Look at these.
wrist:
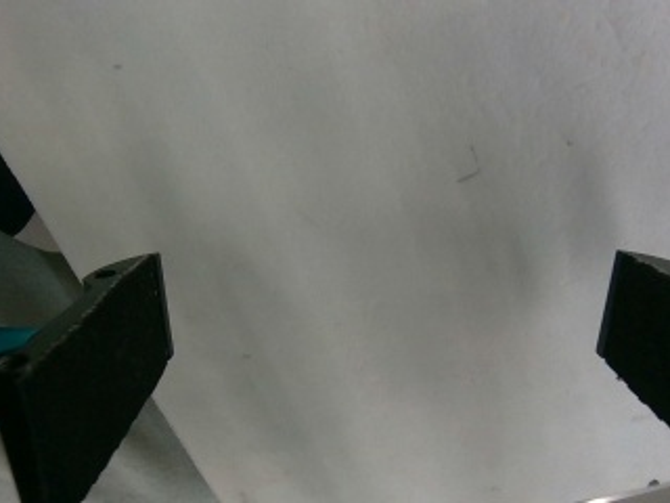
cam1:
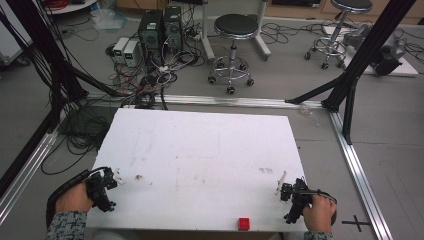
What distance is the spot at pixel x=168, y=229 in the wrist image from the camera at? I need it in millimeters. 110 millimeters
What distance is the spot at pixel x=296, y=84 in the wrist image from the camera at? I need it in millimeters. 99 millimeters
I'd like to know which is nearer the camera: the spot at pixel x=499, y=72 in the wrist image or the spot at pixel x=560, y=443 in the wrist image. the spot at pixel x=499, y=72 in the wrist image
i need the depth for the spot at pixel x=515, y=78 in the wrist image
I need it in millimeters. 97 millimeters
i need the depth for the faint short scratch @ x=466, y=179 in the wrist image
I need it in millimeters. 104 millimeters
